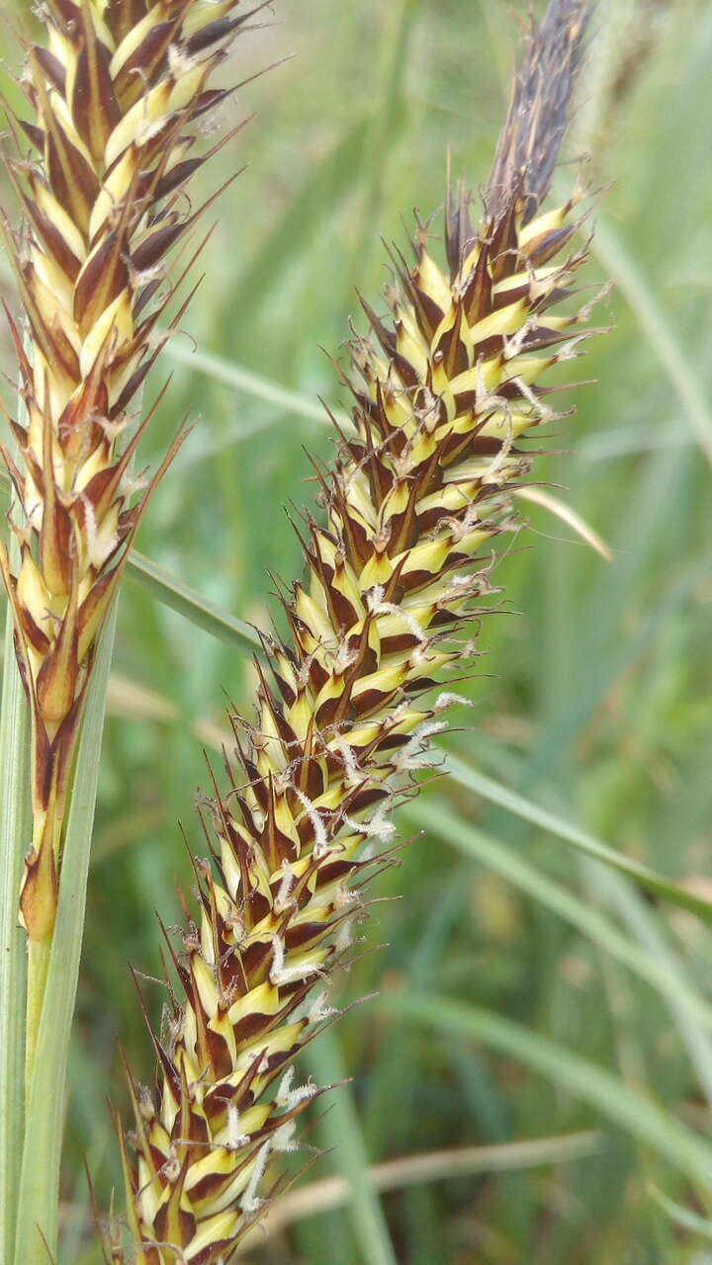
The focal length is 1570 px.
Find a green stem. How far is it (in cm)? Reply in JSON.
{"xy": [35, 1001], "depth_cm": 8.6}
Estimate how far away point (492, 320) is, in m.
0.08
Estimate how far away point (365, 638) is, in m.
0.09
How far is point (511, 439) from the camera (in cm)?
8.4
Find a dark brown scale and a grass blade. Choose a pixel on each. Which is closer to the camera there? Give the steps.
Dark brown scale: pixel (144, 63), depth ~ 7.8 cm
Grass blade: pixel (247, 382), depth ~ 13.5 cm
Comparison: 7.8 < 13.5
Closer to the camera: dark brown scale
